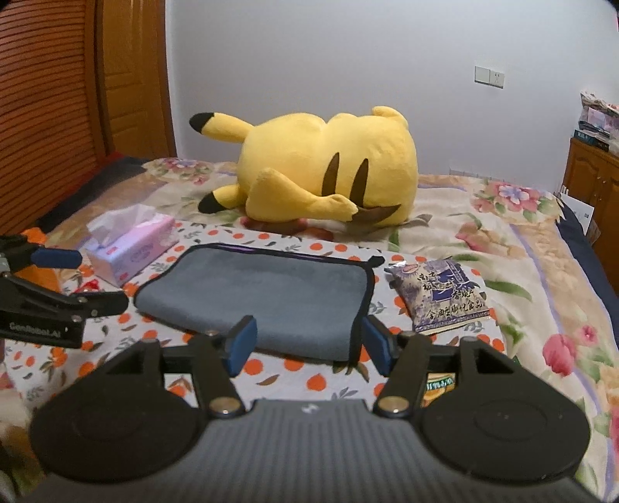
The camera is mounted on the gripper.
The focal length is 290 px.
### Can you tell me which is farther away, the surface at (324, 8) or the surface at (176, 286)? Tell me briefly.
The surface at (324, 8), I'd say.

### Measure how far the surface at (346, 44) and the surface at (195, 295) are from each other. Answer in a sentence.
It's about 1505 millimetres.

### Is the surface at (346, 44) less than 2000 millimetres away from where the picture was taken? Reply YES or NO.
YES

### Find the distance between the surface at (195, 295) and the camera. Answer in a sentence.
It's roughly 354 millimetres from the lens.

